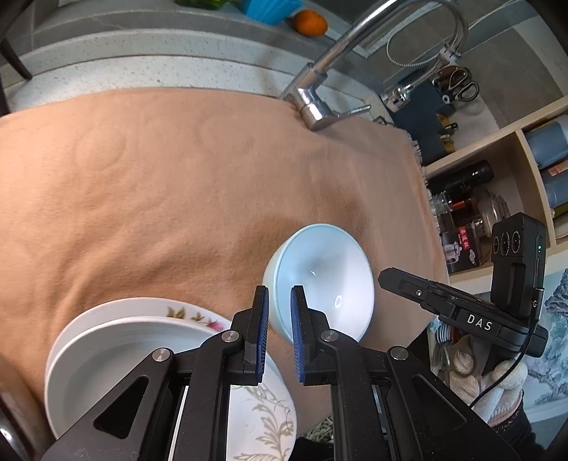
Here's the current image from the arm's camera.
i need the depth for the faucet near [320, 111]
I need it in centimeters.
27.7 centimeters
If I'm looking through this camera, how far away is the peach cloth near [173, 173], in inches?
7.2 inches
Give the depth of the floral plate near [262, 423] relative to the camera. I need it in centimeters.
12.9 centimeters
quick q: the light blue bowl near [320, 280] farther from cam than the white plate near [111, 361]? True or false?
True
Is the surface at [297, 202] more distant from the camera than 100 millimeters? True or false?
True
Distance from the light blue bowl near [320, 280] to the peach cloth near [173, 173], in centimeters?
16.7 centimeters
